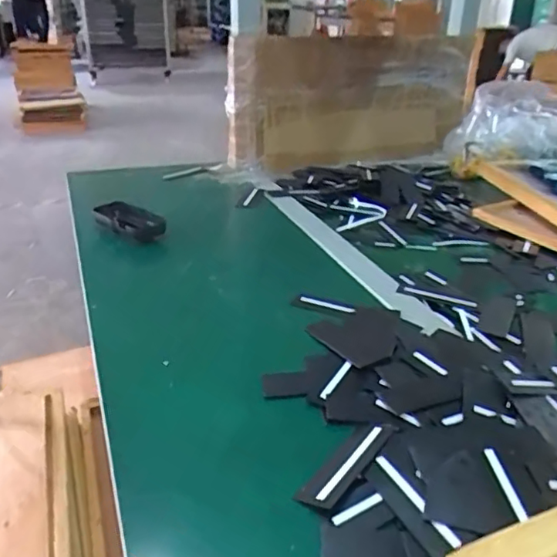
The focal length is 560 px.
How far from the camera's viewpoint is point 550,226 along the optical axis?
0.809 m

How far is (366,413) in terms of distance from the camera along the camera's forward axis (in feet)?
1.465

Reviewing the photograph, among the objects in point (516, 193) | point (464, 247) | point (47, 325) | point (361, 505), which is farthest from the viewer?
point (47, 325)

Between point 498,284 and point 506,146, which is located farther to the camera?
point 506,146

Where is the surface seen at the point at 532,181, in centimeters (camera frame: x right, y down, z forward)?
(44.5, -17.0, 98.3)

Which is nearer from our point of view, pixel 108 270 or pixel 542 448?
pixel 542 448

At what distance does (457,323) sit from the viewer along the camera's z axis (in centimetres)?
59.6

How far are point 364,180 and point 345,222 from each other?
0.609ft

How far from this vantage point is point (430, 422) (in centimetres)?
43.5

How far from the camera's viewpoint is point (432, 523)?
345 mm

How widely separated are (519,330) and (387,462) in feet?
0.881

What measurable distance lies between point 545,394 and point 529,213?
0.484 m

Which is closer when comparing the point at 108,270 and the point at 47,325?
the point at 108,270

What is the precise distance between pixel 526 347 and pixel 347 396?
22.3 centimetres

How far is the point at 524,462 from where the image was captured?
379 mm

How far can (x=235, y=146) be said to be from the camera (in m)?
1.093

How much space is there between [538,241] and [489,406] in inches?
16.22

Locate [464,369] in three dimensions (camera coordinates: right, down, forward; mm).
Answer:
(162, 79, 489)

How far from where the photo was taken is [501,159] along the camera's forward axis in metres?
1.085

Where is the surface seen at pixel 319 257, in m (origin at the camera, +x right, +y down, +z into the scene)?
(0.057, -0.029, 0.770)

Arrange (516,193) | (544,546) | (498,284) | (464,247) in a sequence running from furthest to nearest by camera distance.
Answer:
(516,193)
(464,247)
(498,284)
(544,546)

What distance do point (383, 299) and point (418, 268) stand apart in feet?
0.397

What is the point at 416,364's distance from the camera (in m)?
0.504
